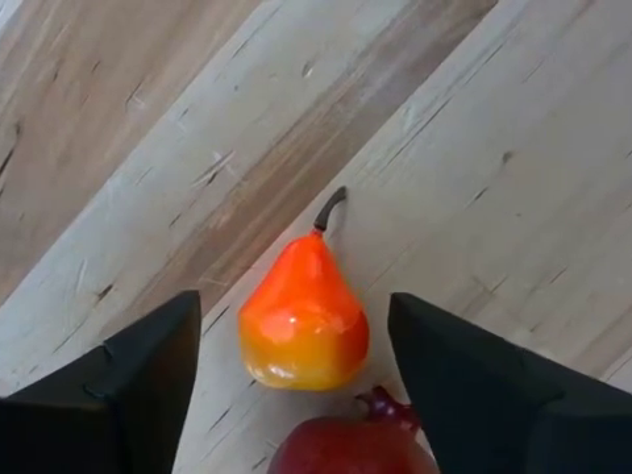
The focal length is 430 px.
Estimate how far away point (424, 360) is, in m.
0.084
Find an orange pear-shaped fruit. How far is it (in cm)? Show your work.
Position in the image: (302, 316)
Endpoints: (245, 303), (347, 286)
Span in the image = sqrt((347 - 245)**2 + (303 - 286)**2) = 103 px
Real span ~ 2.4 cm
Distance = focal length * real span / span in the image = 430 * 2.4 / 103 = 10.0 cm
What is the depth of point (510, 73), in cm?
10.9
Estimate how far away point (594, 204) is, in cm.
11.6
